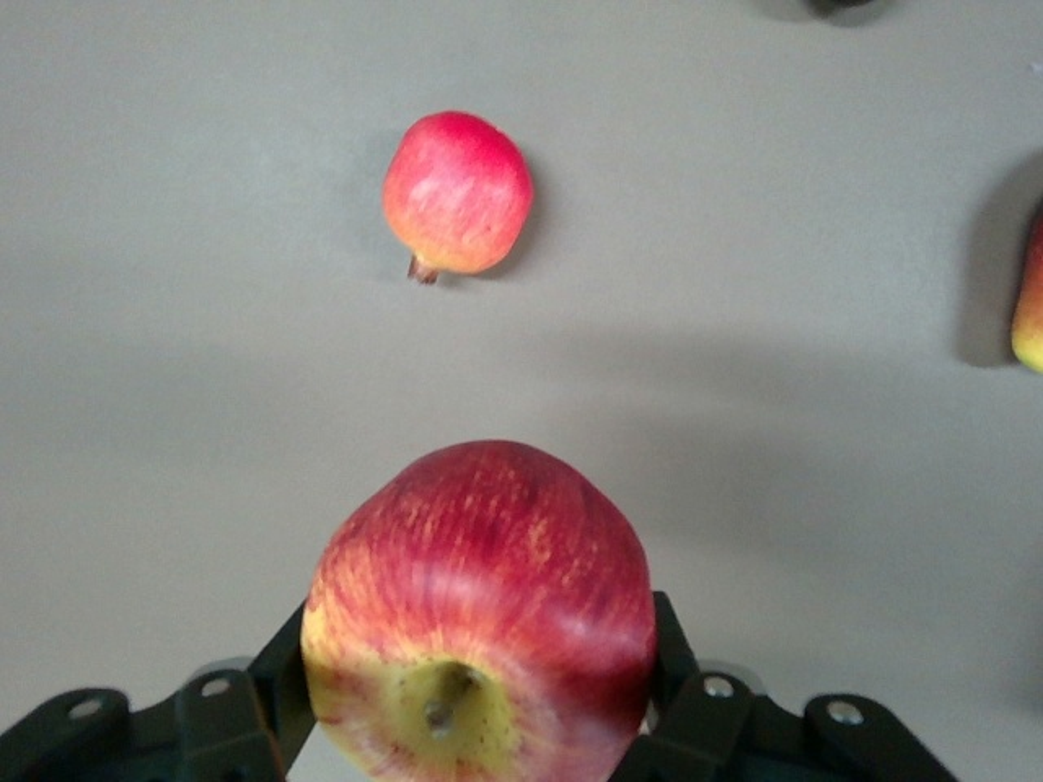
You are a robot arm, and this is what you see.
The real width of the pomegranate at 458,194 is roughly 7.5 cm.
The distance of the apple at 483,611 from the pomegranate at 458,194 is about 23.6 cm.
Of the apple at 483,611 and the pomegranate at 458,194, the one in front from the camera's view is the apple.
